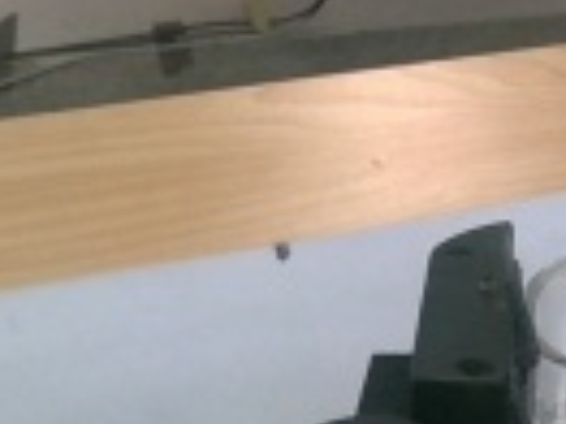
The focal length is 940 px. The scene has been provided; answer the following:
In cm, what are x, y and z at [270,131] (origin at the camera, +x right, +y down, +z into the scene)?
(-0.3, -2.8, 34.1)

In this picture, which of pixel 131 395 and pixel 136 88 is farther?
pixel 136 88

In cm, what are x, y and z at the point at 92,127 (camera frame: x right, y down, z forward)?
(-6.3, -2.8, 34.8)

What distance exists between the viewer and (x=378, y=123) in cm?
34.1

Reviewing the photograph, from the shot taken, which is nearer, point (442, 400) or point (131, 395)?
point (442, 400)

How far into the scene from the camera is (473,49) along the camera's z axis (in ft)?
5.035

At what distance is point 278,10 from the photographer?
1641 millimetres

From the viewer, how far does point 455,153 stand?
326mm

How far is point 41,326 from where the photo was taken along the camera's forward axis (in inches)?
10.08

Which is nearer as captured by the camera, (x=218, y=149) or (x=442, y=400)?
(x=442, y=400)

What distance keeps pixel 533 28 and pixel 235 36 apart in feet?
1.618

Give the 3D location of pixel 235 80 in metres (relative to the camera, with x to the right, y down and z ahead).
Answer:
(-0.064, -0.199, 1.510)

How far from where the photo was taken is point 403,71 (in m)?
0.362

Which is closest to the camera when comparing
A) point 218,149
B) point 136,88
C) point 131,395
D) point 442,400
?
point 442,400

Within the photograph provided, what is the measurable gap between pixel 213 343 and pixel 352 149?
0.357 ft

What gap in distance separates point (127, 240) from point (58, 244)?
0.020 metres

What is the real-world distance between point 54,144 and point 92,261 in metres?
0.060

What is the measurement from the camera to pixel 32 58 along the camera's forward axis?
1.582m

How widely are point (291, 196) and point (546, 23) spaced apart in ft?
4.534

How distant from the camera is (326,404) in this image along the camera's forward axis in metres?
0.230

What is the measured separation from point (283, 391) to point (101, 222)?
10.3 centimetres

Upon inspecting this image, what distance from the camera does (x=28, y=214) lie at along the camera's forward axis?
0.317m

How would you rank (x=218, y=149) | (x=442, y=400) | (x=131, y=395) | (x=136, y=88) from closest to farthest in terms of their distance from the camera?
1. (x=442, y=400)
2. (x=131, y=395)
3. (x=218, y=149)
4. (x=136, y=88)
